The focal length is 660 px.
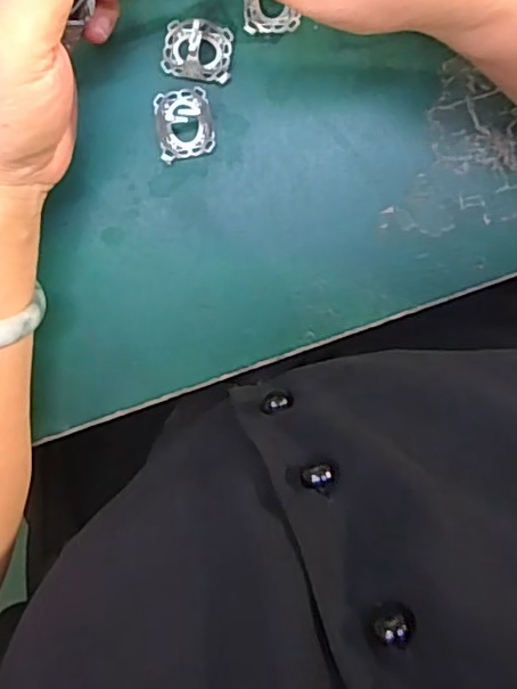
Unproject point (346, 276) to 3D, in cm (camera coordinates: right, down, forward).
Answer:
(3.9, -3.2, 30.1)

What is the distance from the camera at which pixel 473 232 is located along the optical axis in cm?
29.9

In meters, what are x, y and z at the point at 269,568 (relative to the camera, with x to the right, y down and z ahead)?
(0.002, 0.057, 0.192)

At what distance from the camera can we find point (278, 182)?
292mm

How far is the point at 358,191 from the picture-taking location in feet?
0.969

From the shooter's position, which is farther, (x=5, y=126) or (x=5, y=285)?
(x=5, y=285)

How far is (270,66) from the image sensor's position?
28.1 cm

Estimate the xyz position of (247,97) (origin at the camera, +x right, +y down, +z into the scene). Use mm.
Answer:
(-4, -112, 283)

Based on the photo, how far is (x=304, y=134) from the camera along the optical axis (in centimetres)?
28.9

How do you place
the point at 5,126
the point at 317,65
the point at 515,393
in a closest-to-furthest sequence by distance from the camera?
the point at 5,126, the point at 515,393, the point at 317,65

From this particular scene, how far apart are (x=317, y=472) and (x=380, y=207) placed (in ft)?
0.441

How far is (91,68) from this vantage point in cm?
27.9

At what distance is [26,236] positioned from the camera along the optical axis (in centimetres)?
23.6

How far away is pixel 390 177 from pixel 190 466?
152 millimetres

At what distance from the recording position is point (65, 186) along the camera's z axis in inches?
11.30

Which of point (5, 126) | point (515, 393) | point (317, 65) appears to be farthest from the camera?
point (317, 65)

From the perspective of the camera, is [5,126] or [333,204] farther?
[333,204]

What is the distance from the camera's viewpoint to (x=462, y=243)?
30.0cm

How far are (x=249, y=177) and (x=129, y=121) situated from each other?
2.39 inches

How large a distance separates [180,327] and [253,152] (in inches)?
3.38

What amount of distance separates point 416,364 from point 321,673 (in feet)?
0.371

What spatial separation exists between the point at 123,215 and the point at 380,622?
0.615 ft

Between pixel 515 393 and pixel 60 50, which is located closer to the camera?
pixel 60 50
